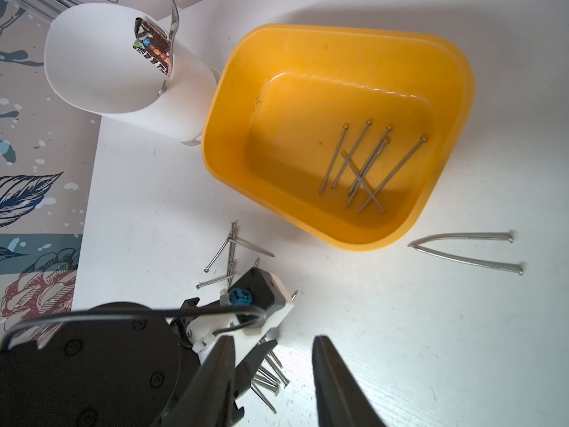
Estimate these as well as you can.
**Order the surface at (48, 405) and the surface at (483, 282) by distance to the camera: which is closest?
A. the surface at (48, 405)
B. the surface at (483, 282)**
A

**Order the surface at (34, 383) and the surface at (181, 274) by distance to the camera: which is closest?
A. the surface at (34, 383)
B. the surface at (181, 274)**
A

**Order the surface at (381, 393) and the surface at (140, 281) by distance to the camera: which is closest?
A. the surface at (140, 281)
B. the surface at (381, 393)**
B

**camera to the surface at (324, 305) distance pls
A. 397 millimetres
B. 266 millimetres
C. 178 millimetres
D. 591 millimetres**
B

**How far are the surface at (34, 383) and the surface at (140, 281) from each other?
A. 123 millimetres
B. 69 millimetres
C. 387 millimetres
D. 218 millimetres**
C

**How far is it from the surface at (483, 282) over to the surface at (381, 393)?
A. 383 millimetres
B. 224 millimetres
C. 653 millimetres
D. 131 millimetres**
D

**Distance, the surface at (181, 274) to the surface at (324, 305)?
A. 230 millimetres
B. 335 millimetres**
A

